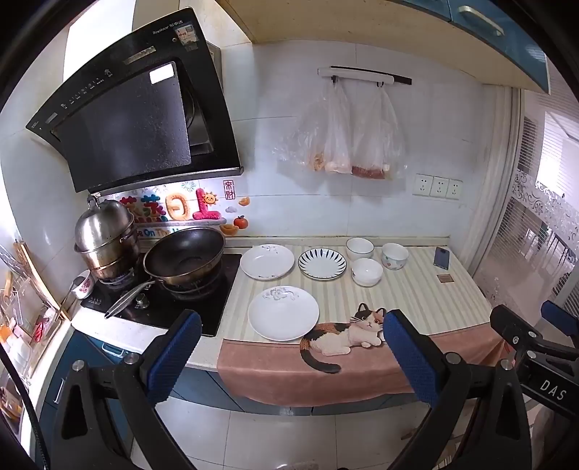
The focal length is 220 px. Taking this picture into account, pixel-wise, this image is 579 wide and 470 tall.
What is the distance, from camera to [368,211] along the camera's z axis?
0.878m

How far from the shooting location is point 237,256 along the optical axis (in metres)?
0.913

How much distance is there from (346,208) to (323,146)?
293mm

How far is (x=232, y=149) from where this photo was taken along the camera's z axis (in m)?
0.652

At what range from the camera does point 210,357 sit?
0.533 m

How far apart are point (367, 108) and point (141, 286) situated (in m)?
0.919

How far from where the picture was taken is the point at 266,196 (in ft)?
2.818

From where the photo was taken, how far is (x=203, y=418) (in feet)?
2.986

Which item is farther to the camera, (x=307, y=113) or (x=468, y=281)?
(x=468, y=281)

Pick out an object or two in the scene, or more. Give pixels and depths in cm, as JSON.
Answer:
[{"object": "steel steamer pot", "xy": [105, 239], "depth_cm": 60.6}, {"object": "flower-patterned bowl", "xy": [394, 256], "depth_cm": 83.9}, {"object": "blue-rimmed bowl", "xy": [359, 248], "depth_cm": 87.5}, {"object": "white bowl", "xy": [366, 271], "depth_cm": 78.0}, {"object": "blue-striped plate", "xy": [322, 263], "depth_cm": 86.6}, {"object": "striped mat", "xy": [416, 300], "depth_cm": 67.5}]

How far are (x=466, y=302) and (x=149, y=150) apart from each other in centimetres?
121.1

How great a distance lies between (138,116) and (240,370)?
78.0 cm

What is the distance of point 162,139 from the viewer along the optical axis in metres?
0.501

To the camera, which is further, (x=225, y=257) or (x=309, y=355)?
(x=225, y=257)

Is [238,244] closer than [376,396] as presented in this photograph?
No

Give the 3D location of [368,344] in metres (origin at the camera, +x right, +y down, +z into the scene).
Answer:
(0.221, 0.289, 0.561)

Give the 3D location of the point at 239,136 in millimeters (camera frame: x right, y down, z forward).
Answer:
(-191, -390, 718)

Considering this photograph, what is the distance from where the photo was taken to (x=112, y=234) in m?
0.626
